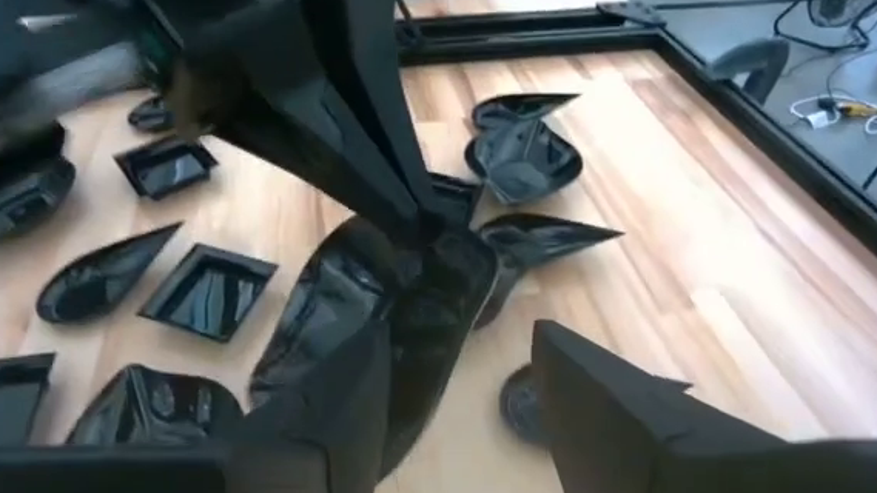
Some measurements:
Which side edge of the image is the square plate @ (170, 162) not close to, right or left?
right

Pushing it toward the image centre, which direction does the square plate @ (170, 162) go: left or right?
right

